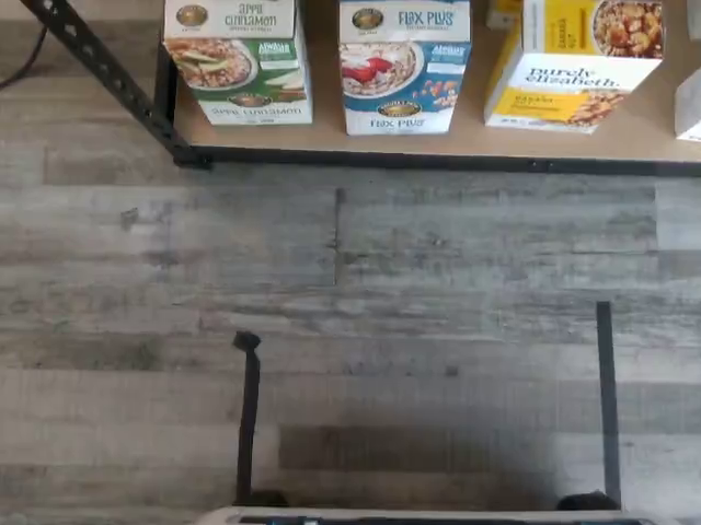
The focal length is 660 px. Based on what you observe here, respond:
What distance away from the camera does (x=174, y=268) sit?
0.880 metres

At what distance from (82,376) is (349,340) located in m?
0.352

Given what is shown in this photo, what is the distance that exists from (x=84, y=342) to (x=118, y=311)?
0.195 feet

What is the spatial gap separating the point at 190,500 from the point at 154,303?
25.7cm

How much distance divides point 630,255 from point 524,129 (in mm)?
222

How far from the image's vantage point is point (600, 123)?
770mm

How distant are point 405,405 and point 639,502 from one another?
312mm

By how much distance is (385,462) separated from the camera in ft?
2.764

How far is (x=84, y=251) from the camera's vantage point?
88.8cm

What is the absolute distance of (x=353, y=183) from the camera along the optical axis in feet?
2.908

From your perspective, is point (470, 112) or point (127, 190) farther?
point (127, 190)

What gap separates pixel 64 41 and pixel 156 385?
458 millimetres

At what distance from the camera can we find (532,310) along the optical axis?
33.78 inches

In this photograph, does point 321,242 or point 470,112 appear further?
point 321,242

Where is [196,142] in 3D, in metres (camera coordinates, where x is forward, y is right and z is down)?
(0.819, -0.202, -0.163)

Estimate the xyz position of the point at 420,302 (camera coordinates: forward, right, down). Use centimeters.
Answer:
(86.3, 7.9, 3.7)

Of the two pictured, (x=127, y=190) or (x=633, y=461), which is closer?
(x=633, y=461)

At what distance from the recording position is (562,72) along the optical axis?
65.3 centimetres

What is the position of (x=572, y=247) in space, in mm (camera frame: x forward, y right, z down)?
(868, 278, -35)

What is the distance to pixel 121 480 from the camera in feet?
2.787

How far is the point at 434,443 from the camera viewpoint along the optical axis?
0.842 meters
